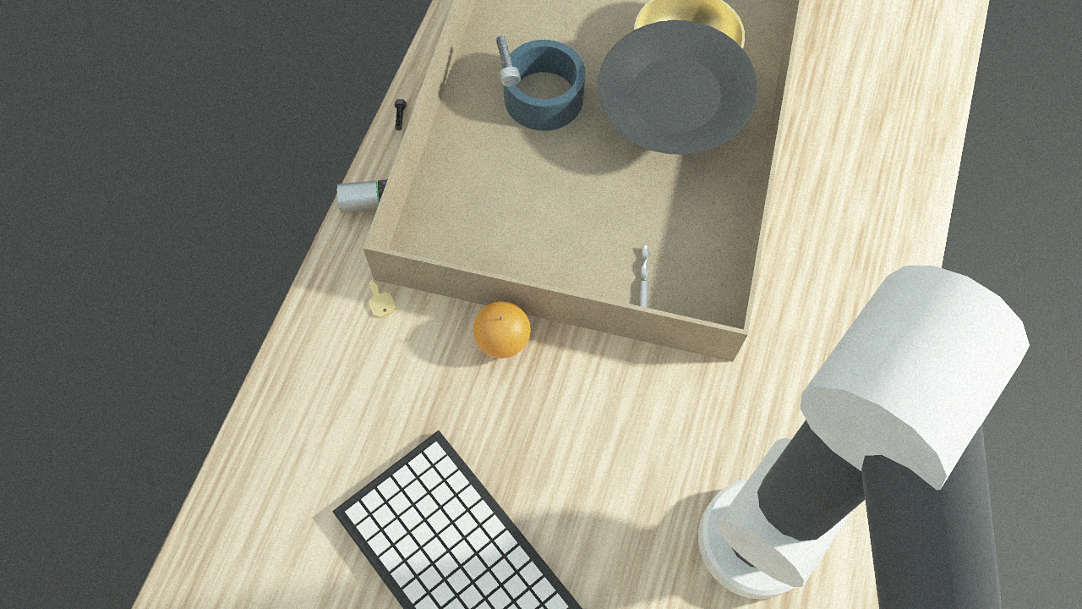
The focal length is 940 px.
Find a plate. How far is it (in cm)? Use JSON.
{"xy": [677, 87], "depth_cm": 107.8}
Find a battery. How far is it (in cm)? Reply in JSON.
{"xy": [360, 195], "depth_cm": 104.1}
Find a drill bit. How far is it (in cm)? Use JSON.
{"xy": [644, 277], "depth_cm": 102.5}
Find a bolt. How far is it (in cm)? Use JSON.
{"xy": [509, 69], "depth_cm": 106.1}
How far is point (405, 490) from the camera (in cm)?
92.1
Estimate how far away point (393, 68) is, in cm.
198.6
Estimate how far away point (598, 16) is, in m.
1.184
